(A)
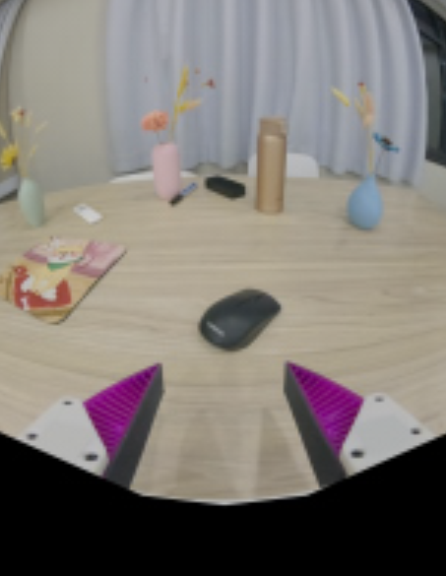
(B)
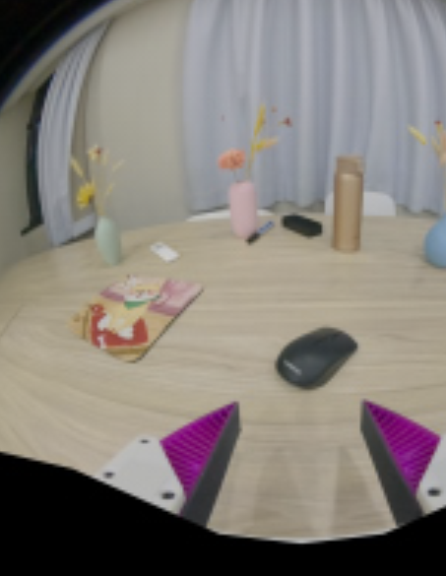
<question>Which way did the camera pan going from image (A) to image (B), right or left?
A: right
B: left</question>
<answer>B: left</answer>
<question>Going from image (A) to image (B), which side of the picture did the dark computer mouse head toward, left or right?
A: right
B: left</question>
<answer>A: right</answer>
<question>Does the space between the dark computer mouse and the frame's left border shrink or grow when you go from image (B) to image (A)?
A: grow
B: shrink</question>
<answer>B: shrink</answer>
